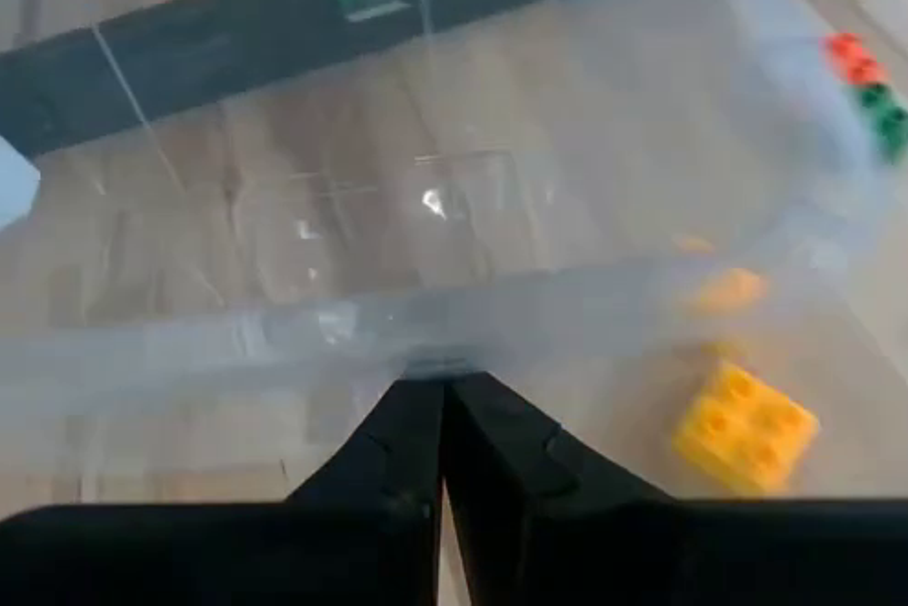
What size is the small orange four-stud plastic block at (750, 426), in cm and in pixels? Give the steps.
Actual size ≈ 3.5 cm
Endpoints: (718, 479), (774, 389)
Size in pixels = sqrt((774 - 718)^2 + (479 - 389)^2) = 106 px
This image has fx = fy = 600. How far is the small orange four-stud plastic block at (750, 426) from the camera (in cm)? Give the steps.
Depth = focal length * actual size / size in pixels = 600 * 3.5 / 106 = 19.8 cm
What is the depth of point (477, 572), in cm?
7.9
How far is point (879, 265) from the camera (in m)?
0.236
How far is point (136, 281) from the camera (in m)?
0.283
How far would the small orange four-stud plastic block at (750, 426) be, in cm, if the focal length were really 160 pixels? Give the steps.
Depth = focal length * actual size / size in pixels = 160 * 3.5 / 106 = 5.3 cm
